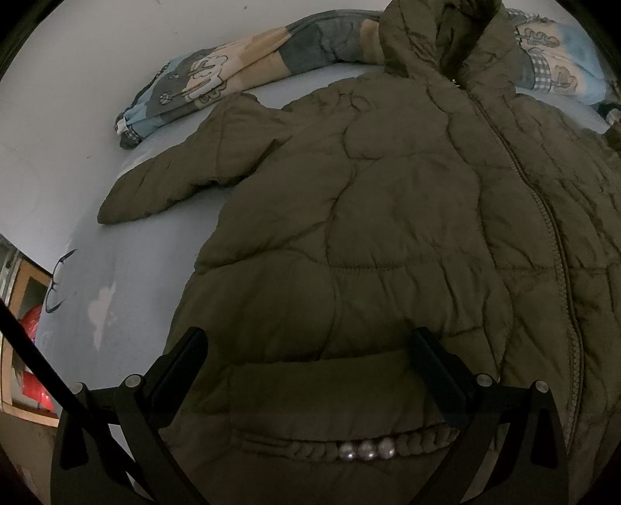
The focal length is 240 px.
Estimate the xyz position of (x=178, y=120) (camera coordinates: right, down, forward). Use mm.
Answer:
(-373, -396, 523)

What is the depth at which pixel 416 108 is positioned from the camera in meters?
0.203

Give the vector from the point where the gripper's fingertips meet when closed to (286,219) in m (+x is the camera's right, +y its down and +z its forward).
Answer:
(-0.015, -0.061, 0.023)

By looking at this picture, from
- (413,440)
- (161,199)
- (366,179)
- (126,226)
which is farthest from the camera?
(126,226)

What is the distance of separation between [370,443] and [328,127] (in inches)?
9.74

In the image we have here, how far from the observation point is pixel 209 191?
0.859 ft

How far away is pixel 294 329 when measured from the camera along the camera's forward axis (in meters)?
0.119

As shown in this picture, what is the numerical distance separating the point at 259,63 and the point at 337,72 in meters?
0.179

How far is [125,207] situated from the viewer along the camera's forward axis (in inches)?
12.05

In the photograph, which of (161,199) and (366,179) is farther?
(161,199)

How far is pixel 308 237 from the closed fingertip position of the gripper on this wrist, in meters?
0.050

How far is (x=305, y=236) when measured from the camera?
145 millimetres

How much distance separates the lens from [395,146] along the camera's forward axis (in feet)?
0.566

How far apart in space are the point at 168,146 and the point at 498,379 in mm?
622

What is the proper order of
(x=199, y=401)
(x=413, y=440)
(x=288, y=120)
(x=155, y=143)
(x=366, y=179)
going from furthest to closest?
1. (x=155, y=143)
2. (x=288, y=120)
3. (x=366, y=179)
4. (x=199, y=401)
5. (x=413, y=440)

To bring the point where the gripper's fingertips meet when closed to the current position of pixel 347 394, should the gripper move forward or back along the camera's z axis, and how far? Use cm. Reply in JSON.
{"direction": "back", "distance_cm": 3.4}

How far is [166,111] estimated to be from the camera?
0.483 m

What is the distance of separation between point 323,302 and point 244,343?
0.161 ft

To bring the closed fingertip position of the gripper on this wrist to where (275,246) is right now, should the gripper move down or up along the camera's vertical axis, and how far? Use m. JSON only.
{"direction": "up", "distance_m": 0.043}

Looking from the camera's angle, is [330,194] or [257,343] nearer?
[257,343]

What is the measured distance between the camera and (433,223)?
122mm

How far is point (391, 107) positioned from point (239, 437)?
30.9cm

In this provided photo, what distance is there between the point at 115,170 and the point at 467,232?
863 millimetres

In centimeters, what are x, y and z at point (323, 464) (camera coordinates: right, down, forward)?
(0.6, 9.6, 8.2)

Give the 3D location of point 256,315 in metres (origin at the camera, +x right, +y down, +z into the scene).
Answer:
(-0.029, 0.030, 0.127)

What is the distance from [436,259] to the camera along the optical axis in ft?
0.369

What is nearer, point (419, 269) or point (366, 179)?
point (419, 269)
